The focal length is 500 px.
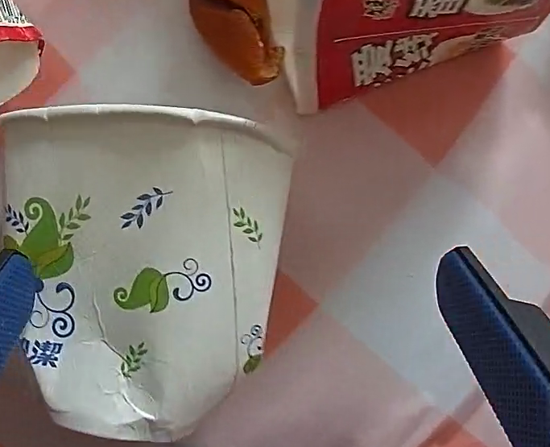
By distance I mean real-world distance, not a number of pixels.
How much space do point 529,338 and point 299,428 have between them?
80 mm

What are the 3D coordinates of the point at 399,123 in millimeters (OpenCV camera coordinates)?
(40, -31, 154)

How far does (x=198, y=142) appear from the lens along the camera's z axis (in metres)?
0.111

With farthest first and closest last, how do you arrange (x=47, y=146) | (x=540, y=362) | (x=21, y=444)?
(x=21, y=444) > (x=47, y=146) > (x=540, y=362)

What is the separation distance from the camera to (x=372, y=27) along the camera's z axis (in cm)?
12.2

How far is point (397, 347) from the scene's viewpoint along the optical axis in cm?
14.3

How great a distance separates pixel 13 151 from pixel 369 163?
0.337 feet

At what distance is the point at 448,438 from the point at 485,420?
1.3 cm

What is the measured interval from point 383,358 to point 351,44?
0.299 ft

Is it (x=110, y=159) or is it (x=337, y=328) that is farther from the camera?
(x=337, y=328)

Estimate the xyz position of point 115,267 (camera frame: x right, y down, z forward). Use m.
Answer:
(-0.036, 0.011, 0.110)

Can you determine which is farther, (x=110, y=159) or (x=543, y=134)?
(x=543, y=134)

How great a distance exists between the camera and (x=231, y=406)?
14.1 centimetres

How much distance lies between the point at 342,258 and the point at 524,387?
0.253 feet

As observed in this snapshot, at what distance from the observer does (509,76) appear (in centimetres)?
15.6

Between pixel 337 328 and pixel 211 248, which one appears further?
pixel 337 328

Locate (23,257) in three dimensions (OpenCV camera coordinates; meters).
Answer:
(-0.058, 0.010, 0.106)

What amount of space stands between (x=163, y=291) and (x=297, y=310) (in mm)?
48

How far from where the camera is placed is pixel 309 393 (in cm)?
14.1

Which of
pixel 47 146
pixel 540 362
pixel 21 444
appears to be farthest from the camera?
pixel 21 444

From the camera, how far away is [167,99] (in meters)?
0.155

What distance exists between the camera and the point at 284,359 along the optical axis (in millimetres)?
143

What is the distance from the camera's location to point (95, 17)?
160 millimetres
